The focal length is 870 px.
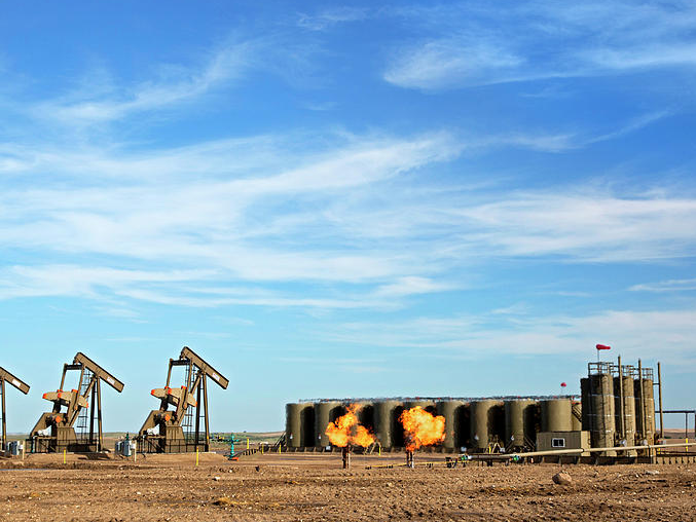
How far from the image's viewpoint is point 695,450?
77953mm

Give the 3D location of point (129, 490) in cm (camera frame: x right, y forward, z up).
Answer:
(-935, 3666, -981)

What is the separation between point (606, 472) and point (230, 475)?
21.3 m

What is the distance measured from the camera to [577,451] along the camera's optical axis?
58.6 m

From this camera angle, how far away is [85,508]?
2917 cm

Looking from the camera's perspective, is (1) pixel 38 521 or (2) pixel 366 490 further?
(2) pixel 366 490

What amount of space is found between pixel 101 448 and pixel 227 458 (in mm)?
11617

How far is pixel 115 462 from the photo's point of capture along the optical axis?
206 feet

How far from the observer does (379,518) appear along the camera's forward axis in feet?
85.0

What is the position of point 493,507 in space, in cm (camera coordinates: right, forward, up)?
(488, 2922, -825)

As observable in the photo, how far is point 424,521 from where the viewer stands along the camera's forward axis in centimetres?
2522

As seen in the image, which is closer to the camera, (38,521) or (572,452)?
(38,521)

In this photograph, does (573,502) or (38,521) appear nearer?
(38,521)

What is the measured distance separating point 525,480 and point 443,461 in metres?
22.7

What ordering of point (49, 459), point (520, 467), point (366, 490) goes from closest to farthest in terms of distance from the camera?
1. point (366, 490)
2. point (520, 467)
3. point (49, 459)

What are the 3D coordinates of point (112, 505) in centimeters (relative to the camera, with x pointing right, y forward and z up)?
(-830, 3024, -861)

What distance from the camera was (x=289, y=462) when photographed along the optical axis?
64852mm

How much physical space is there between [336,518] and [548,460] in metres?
37.8

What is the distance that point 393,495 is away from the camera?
33.6 metres

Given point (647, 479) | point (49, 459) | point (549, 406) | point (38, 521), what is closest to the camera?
point (38, 521)

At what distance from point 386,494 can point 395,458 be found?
39773mm

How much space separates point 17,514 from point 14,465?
36.3 m

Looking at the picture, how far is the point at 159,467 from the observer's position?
5943 cm
